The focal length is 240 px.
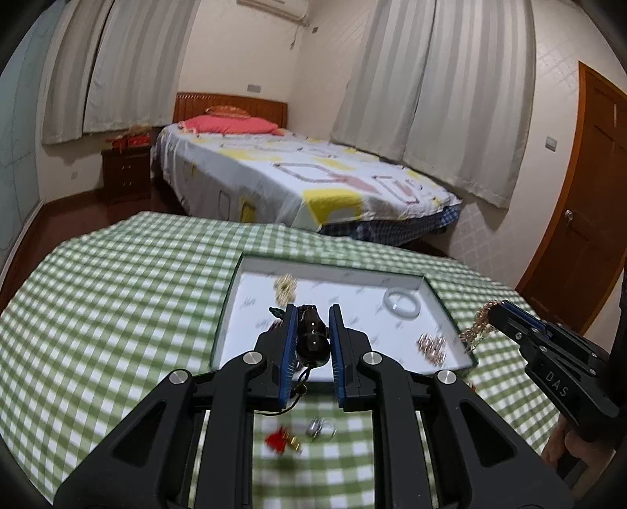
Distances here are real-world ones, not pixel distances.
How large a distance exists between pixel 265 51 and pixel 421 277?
115.42 inches

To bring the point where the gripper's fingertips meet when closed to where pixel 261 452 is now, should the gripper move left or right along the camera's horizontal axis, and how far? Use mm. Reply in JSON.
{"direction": "left", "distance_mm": 47}

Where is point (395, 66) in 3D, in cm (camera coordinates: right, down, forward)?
(67.2, -153.6, 146.8)

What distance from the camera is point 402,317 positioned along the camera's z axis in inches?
14.21

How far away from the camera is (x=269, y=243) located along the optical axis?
1.569ft

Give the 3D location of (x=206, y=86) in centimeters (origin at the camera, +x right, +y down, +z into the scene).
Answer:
(-110.0, -170.3, 185.9)

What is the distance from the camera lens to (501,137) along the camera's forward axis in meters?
1.10

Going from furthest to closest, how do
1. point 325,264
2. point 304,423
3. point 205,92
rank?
point 205,92 > point 325,264 > point 304,423

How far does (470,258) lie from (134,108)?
10.160 feet

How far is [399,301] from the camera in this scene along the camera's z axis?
1.295ft

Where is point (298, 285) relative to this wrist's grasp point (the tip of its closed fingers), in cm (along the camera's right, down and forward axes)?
(-2.4, 1.7, 25.3)

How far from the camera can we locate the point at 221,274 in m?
0.37

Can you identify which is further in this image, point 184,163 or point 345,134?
point 345,134

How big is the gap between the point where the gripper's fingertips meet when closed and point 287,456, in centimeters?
15.6

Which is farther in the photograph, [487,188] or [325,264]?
[487,188]

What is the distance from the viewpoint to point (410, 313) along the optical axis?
1.197 ft

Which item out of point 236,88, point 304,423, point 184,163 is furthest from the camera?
point 236,88

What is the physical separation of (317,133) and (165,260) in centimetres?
242.9

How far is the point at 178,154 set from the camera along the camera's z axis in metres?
1.26

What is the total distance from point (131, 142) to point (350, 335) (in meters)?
2.23

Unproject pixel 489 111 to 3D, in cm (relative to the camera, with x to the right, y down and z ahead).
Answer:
(119.6, -96.0, 109.8)

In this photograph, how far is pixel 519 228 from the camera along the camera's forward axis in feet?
4.02

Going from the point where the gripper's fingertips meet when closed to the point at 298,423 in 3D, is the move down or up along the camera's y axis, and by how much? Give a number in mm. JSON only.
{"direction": "down", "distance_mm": 133}

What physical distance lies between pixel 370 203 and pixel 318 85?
2.23 meters

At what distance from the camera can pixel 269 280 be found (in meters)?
0.38

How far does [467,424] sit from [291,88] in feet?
10.58
